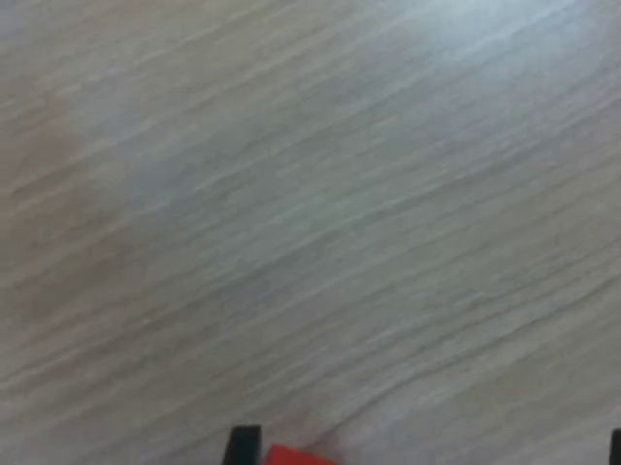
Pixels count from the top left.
<question>Looking at this photo, what's the depth of pixel (x=92, y=272) (centimetres)?</question>
<answer>roughly 18.1 centimetres</answer>
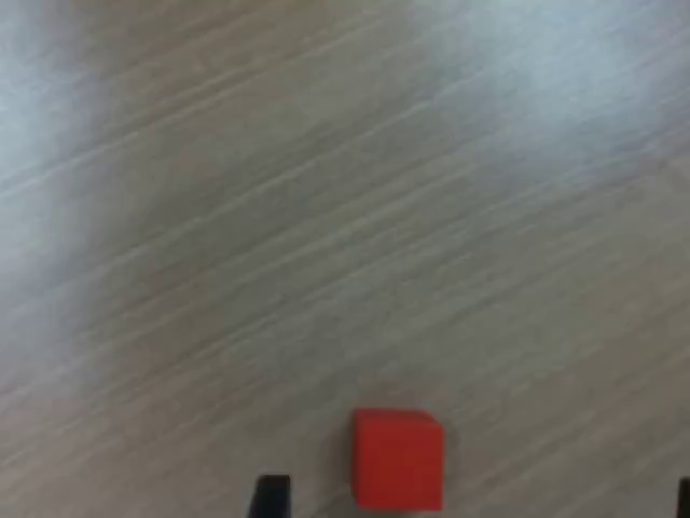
<question>Looking at this photo, what's the depth of pixel (x=398, y=69) (centimetres)?</question>
<answer>roughly 23.8 centimetres</answer>
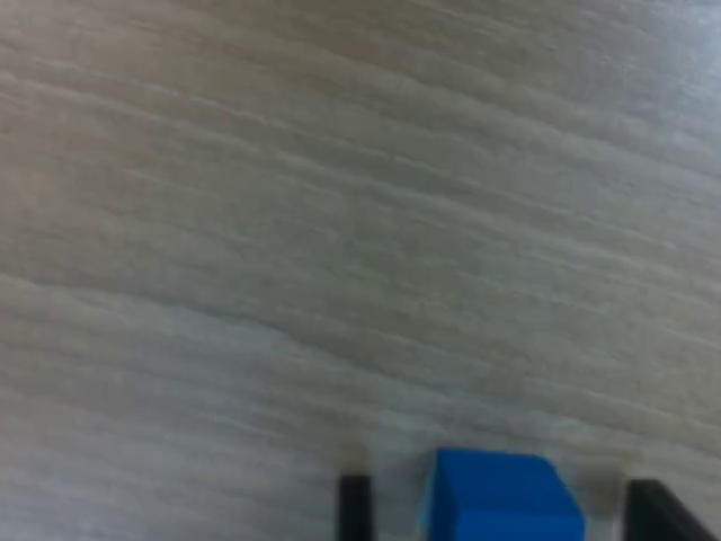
<question>Looking at this photo, what's the depth of pixel (x=545, y=402) (centimetres)?</question>
<answer>roughly 15.6 centimetres</answer>
